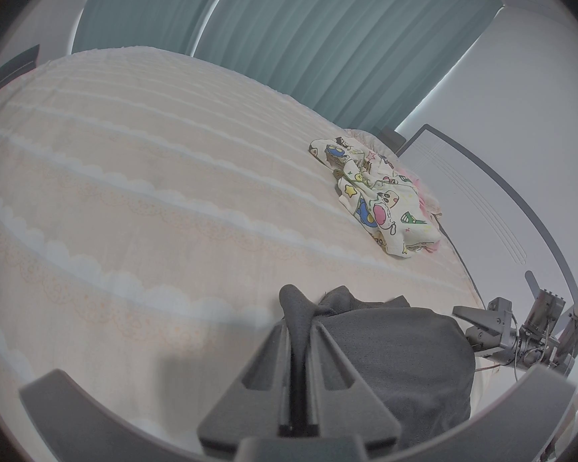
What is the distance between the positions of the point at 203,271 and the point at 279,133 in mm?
335

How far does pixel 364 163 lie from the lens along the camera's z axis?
344 mm

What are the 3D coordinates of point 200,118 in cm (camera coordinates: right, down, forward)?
(-14.0, -17.6, 22.8)

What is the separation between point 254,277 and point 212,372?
6.8cm

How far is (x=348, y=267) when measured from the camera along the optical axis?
182 millimetres

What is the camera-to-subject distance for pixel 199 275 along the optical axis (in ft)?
0.34

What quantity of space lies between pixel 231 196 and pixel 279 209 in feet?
0.17

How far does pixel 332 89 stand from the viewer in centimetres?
110.4

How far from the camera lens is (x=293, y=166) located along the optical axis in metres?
0.27

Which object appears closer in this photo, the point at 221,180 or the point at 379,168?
the point at 221,180

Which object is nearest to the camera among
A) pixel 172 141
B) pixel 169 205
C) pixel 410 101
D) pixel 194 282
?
pixel 194 282

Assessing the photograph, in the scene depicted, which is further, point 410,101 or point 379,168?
point 410,101

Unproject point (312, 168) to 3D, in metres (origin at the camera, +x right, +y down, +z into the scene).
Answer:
(0.041, -0.114, 0.303)

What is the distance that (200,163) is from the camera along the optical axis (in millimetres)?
168

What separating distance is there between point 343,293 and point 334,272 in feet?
0.10

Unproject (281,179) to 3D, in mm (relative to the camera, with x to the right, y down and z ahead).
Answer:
(-10, -69, 225)

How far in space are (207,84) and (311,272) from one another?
1.825 ft

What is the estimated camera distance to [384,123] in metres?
1.31

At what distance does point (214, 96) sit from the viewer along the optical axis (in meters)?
0.32

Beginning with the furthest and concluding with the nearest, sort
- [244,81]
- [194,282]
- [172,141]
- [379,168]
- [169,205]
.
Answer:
1. [244,81]
2. [379,168]
3. [172,141]
4. [169,205]
5. [194,282]

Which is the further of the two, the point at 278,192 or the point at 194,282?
the point at 278,192

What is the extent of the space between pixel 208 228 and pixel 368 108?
66.61 inches

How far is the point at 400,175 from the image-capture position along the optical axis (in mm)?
320
